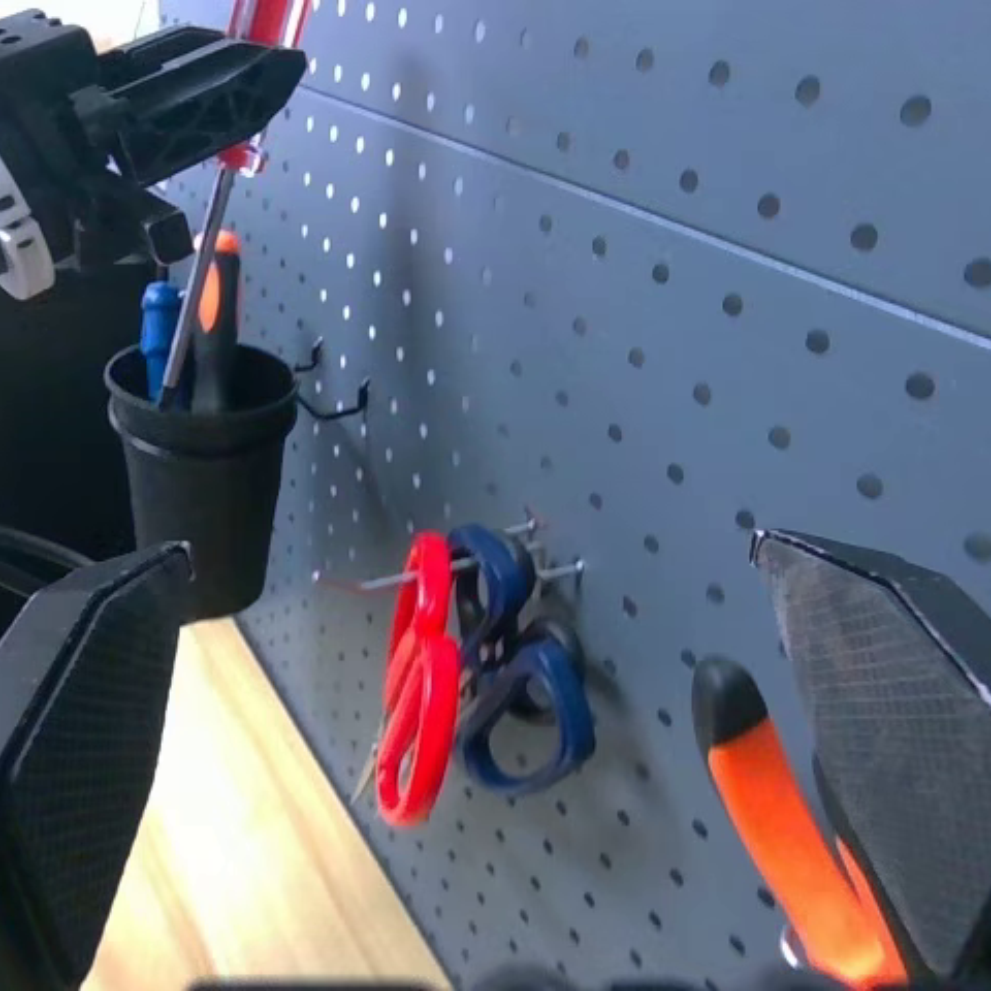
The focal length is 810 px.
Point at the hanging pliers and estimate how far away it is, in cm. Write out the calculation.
Location: (793, 837)
Edge pixels: (745, 845), (812, 812)
Size in the image = sqrt((812 - 745)^2 + (845 - 812)^2) = 75 px
Real size ≈ 1.7 cm
Distance = focal length * real size / size in the image = 810 * 1.7 / 75 = 18.4 cm
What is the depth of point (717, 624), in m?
0.216
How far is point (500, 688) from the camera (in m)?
0.251
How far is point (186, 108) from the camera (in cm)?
23.6
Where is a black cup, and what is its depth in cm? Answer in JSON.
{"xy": [199, 486], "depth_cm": 35.1}
